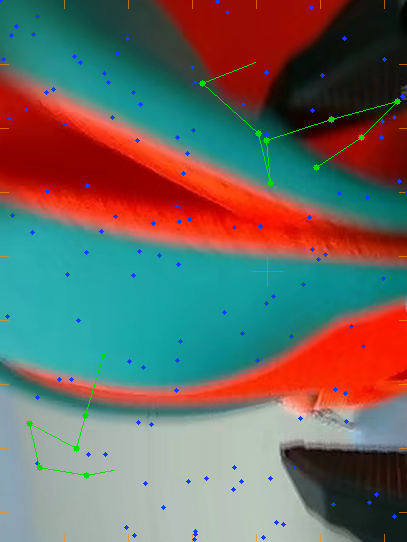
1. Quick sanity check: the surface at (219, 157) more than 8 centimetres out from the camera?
Yes
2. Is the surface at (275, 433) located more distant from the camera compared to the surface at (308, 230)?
Yes
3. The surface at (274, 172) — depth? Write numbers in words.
Ten centimetres
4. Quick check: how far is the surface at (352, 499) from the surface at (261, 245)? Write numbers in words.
Five centimetres
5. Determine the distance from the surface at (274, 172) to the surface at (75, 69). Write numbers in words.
Four centimetres
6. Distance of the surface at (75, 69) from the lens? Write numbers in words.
Ten centimetres
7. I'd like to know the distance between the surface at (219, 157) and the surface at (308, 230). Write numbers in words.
Two centimetres
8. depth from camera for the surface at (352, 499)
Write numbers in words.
Ten centimetres
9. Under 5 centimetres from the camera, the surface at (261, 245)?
No
